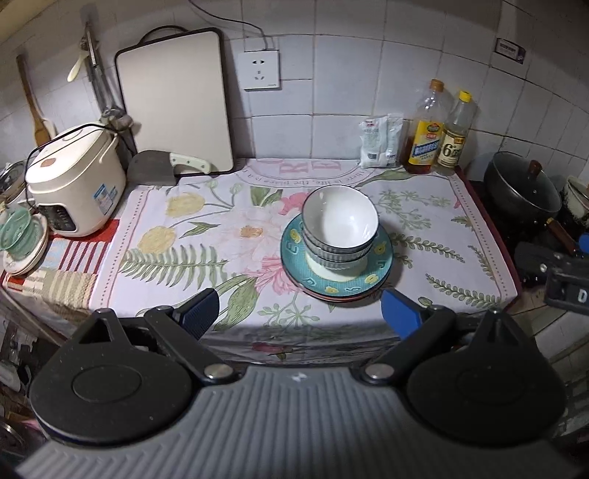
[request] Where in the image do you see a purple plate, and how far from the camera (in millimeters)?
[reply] I don't see any purple plate in this image.
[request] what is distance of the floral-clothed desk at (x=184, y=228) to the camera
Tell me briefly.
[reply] About 557 mm from the camera.
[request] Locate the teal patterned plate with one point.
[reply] (x=294, y=254)
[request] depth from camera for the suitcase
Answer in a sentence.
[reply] I can't spot any suitcase.
